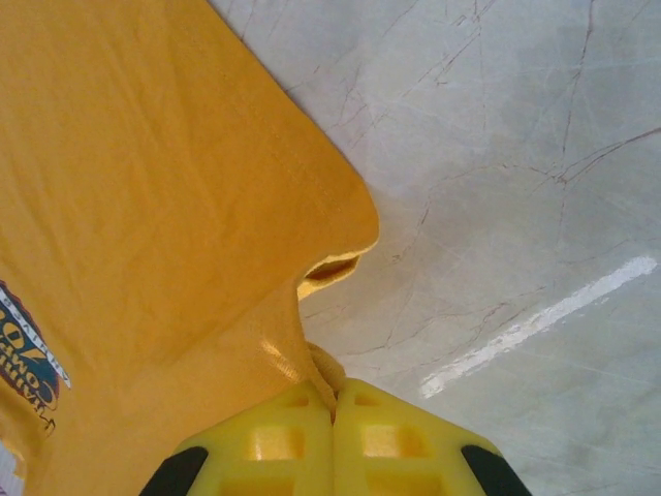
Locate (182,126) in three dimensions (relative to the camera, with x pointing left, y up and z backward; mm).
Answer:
(67, 58, -190)

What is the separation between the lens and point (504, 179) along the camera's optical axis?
13.6 cm

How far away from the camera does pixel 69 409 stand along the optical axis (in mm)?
368

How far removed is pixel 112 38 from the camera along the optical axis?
19.2 cm

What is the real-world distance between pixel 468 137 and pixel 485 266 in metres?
0.047

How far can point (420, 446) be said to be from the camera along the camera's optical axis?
68 millimetres

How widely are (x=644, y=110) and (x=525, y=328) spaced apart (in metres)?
0.080

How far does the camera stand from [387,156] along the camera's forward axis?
0.152m

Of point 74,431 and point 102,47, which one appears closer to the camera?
point 102,47

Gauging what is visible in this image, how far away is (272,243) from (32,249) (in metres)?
0.224

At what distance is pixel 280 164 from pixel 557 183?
10.4 centimetres

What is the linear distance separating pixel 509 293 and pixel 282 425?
0.110 meters

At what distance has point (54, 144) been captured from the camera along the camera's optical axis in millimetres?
244

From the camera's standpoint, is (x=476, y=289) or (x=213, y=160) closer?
(x=476, y=289)

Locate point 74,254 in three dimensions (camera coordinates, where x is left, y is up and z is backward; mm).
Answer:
(172, -4, -276)

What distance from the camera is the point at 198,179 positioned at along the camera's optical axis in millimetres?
196

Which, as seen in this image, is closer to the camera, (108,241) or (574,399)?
(574,399)

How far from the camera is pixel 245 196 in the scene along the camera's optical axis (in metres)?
0.187

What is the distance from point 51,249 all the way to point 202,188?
0.549 ft

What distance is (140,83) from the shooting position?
0.634ft

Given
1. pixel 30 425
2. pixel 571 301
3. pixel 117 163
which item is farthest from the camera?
pixel 30 425

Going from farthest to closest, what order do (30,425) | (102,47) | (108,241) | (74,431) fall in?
1. (30,425)
2. (74,431)
3. (108,241)
4. (102,47)

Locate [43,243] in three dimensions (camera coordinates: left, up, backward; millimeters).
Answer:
(203, 4, -289)
